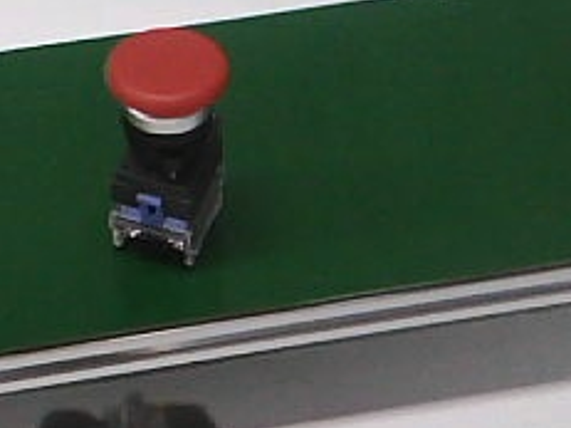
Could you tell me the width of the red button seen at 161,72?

My estimate is 36 millimeters.

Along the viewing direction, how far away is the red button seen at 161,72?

Close to 355 millimeters.

